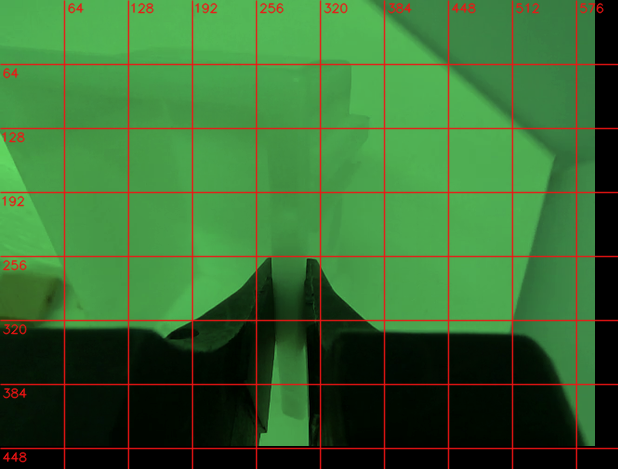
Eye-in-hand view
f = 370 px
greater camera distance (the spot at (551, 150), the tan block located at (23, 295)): the spot at (551, 150)
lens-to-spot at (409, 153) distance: 428 millimetres
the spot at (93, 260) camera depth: 206 millimetres
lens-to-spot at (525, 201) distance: 503 millimetres
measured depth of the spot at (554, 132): 538 millimetres
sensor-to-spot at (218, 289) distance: 281 millimetres
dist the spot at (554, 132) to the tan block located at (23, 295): 661 millimetres
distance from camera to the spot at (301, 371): 131 millimetres
